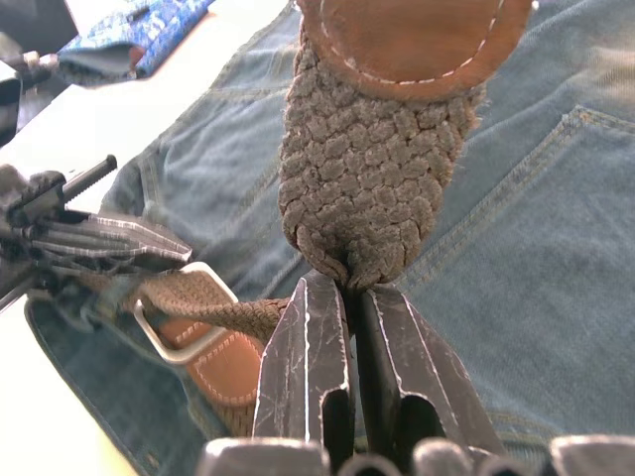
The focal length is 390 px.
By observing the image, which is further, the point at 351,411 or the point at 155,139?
the point at 155,139

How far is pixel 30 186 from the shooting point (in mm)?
181

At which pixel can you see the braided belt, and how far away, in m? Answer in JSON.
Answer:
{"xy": [373, 187], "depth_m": 0.081}

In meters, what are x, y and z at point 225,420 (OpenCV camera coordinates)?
(-0.043, 0.084, 0.178)

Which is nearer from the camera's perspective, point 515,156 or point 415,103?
point 415,103

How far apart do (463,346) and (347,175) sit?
0.389 feet

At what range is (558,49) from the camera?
230mm

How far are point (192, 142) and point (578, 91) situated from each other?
0.967 feet

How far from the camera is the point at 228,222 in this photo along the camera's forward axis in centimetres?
27.0

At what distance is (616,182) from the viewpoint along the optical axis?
0.576ft

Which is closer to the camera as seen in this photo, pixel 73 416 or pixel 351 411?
pixel 351 411

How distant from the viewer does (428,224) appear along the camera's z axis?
8.2cm

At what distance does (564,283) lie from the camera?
0.163 m

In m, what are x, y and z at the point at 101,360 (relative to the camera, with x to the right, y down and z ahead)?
(-0.131, 0.074, 0.232)

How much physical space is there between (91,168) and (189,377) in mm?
132

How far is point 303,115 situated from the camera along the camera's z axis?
0.269 ft

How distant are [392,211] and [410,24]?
0.035m

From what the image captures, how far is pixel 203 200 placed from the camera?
296 millimetres
